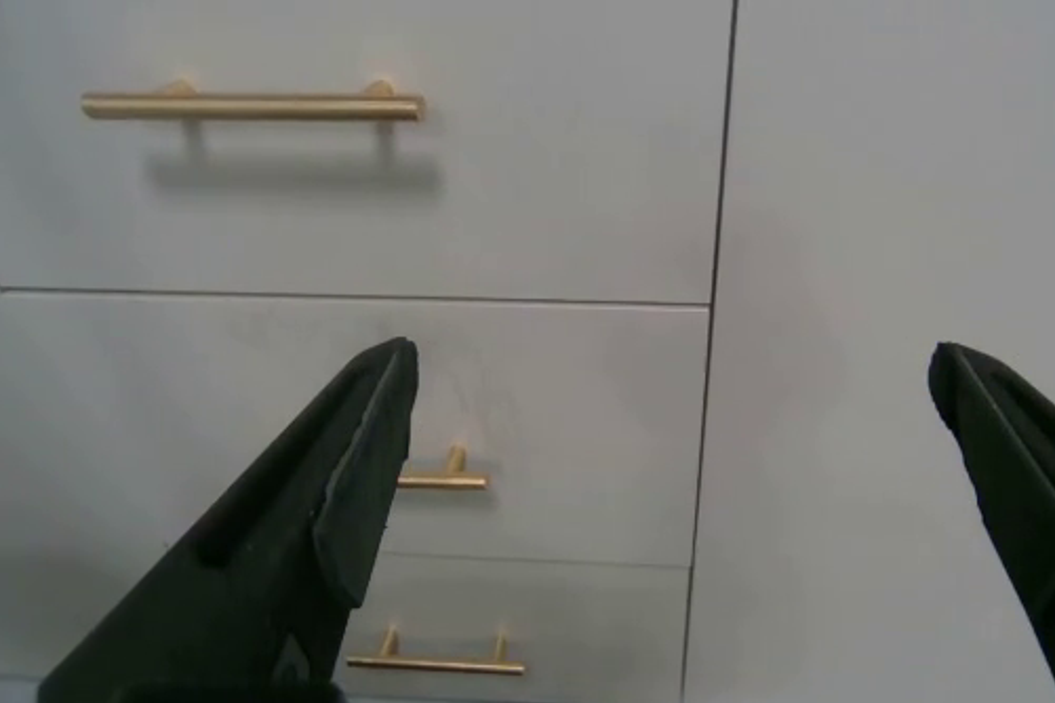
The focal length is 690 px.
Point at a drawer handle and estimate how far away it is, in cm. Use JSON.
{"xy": [175, 104], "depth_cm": 28.0}
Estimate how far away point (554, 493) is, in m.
0.48
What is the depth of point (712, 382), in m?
0.41
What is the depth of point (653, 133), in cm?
31.4
